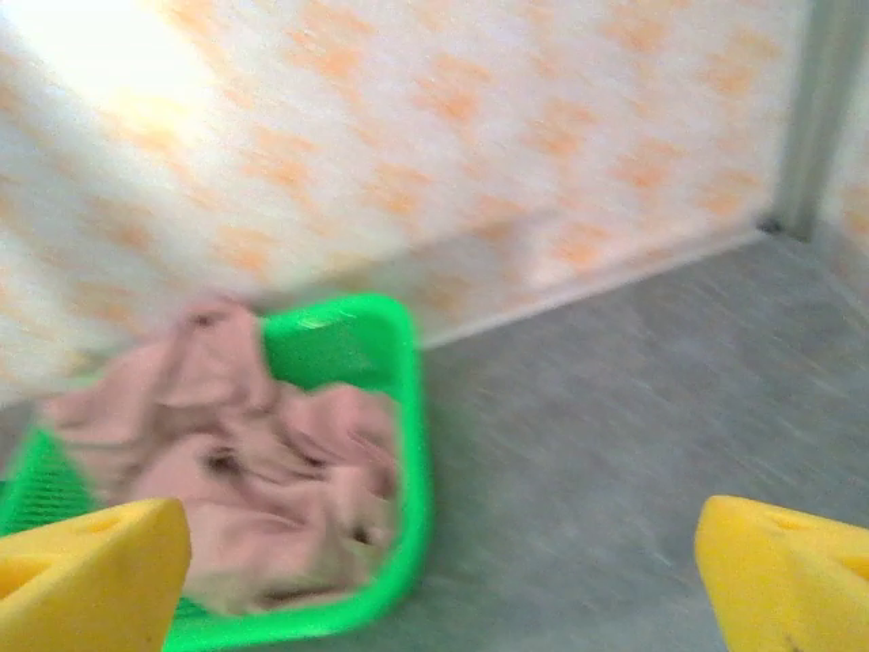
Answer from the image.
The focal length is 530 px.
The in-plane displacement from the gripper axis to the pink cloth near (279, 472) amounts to 5.6 in left and 9.8 in down.
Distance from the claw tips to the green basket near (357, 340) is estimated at 15.1 in.
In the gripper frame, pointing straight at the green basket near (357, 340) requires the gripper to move down.
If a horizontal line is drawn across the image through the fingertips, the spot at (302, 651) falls below it.
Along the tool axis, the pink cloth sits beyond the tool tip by 11.4 in.
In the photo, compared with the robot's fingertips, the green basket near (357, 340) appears higher.
